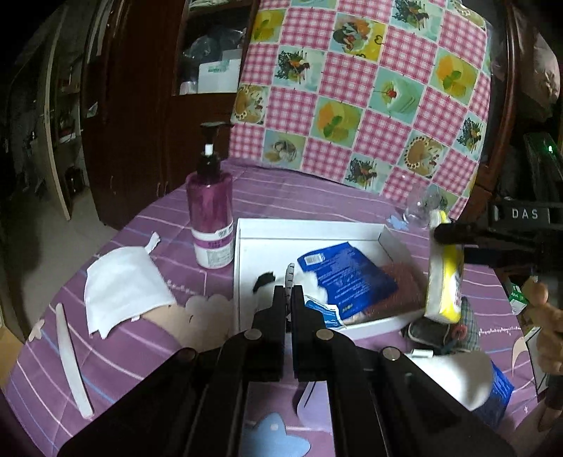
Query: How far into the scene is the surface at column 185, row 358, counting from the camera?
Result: Approximately 0.061 m
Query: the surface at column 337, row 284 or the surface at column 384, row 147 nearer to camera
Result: The surface at column 337, row 284
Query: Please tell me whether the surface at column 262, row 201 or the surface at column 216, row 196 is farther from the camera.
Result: The surface at column 262, row 201
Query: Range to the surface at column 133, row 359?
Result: Approximately 0.161 m
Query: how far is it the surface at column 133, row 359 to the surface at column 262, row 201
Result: Approximately 0.395 m
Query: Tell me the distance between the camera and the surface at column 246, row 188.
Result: Approximately 0.515 m
